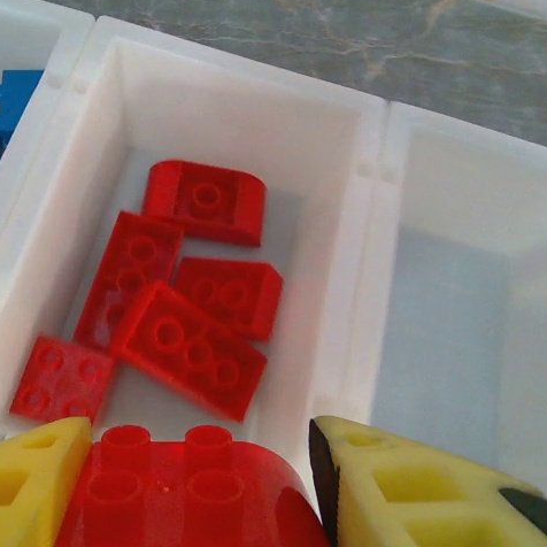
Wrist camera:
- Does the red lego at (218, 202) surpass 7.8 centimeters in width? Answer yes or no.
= no
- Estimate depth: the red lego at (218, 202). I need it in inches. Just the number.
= 8.6
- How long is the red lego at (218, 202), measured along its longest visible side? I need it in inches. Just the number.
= 2.3
